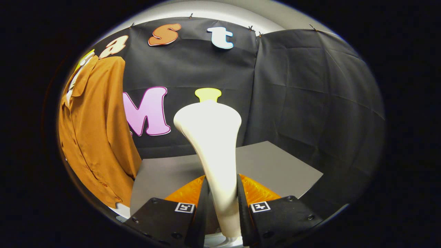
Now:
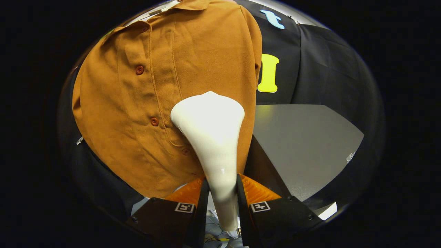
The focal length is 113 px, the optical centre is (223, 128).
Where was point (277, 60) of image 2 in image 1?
[219, 93]
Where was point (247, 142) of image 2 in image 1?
[127, 190]
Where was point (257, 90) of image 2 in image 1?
hidden
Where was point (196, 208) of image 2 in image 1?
on the gripper
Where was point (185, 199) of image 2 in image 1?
on the gripper
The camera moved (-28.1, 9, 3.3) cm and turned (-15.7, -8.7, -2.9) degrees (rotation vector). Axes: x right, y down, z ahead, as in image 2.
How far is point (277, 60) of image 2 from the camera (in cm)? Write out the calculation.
In image 1: (219, 93)
Lens distortion: too large to triangulate
Depth ≈ 56.7 cm
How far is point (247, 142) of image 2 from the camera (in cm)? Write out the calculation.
In image 1: (127, 190)
Lens distortion: too large to triangulate
Depth ≈ 21.3 cm
